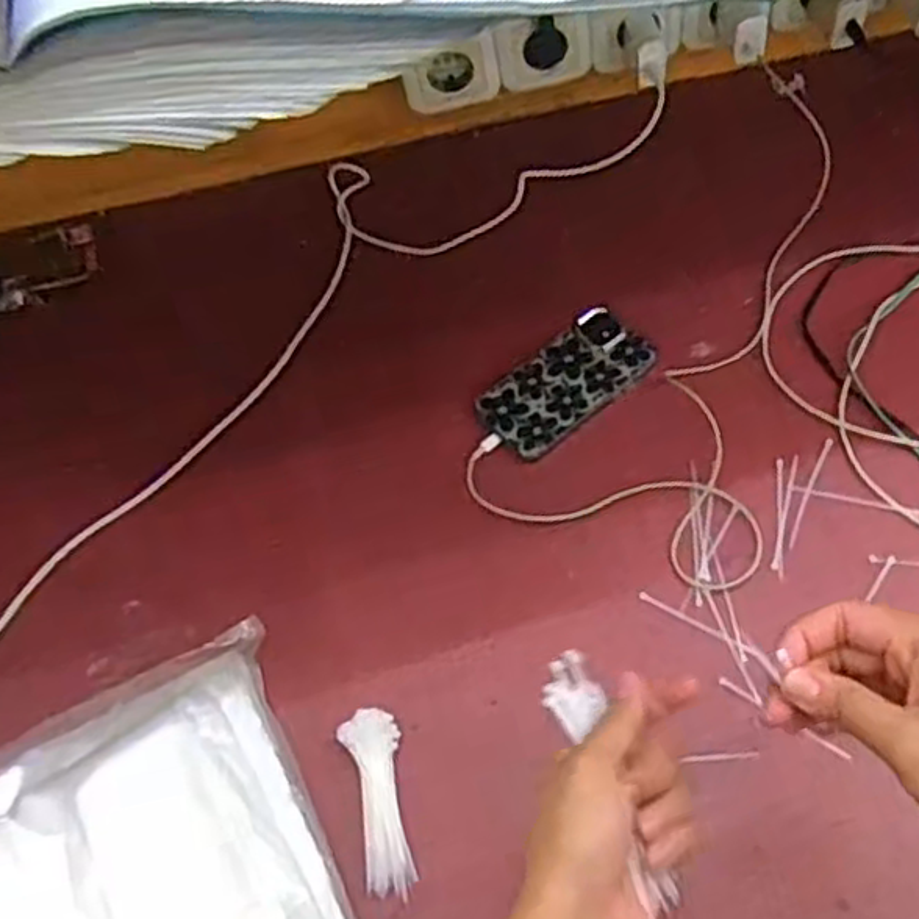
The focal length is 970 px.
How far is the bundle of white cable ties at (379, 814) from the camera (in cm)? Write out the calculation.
Opposite edges: (363, 708), (401, 900)
Physical size ~ 12.3 cm
Size in pixels = sqrt((401 - 363)**2 + (900 - 708)**2) = 196 px
Depth = focal length * physical size / size in pixels = 970 * 12.3 / 196 = 60.9 cm
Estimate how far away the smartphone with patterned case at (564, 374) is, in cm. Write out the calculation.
Opposite edges: (490, 447), (636, 331)
Physical size ~ 14.8 cm
Size in pixels = sqrt((636 - 490)**2 + (447 - 331)**2) = 186 px
Depth = focal length * physical size / size in pixels = 970 * 14.8 / 186 = 77.2 cm
